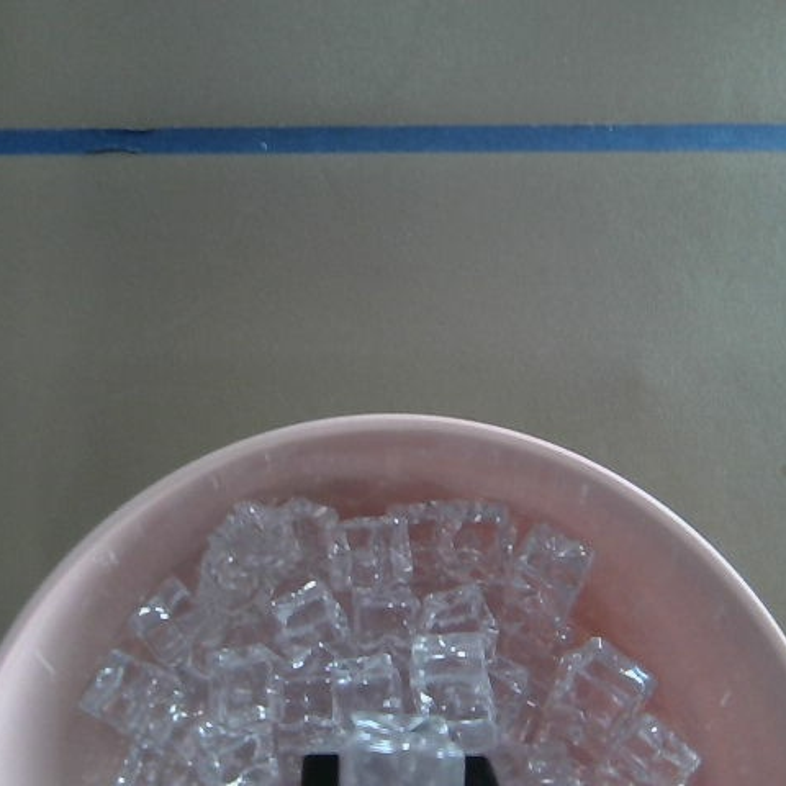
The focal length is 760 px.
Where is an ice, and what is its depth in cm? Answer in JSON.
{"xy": [449, 667], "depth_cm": 21.7}
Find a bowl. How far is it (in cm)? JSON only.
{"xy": [664, 596], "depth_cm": 19.5}
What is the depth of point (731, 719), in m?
0.194
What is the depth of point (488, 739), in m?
0.213
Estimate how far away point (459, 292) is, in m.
0.280
